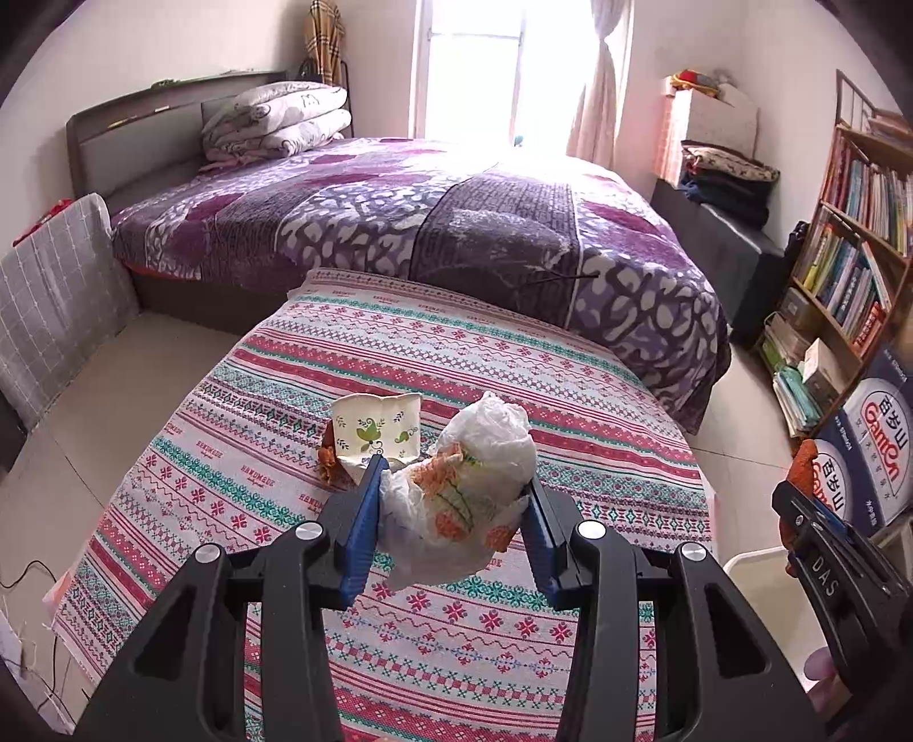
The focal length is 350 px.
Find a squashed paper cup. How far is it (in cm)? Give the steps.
Location: (377, 428)
Edge pixels: (335, 437), (420, 437)
Apparent size = 420 - 335 = 85 px
Real size ≈ 7.5 cm
Depth = focal length × real size / apparent size = 350 × 7.5 / 85 = 30.9 cm
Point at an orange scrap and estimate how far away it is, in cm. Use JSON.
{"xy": [328, 460], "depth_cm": 27.8}
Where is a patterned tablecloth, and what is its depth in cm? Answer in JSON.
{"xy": [400, 354], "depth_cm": 40.7}
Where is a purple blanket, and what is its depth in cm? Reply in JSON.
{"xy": [400, 217], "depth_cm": 55.6}
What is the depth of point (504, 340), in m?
0.449
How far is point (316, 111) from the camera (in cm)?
128.4
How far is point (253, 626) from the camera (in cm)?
17.9
